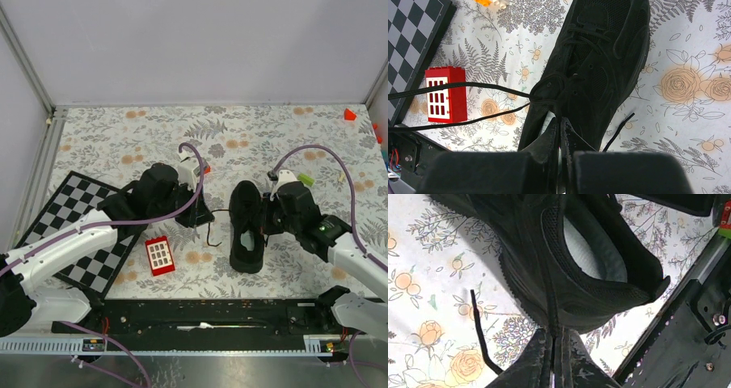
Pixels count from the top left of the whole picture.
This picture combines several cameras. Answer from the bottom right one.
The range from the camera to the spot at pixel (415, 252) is 30.0 centimetres.
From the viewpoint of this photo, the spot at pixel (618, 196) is 39.5 centimetres away.
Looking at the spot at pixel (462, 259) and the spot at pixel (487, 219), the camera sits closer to the spot at pixel (487, 219).
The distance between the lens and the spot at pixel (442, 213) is 31.1 centimetres.
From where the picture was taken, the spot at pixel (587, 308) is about 28.2 centimetres away.
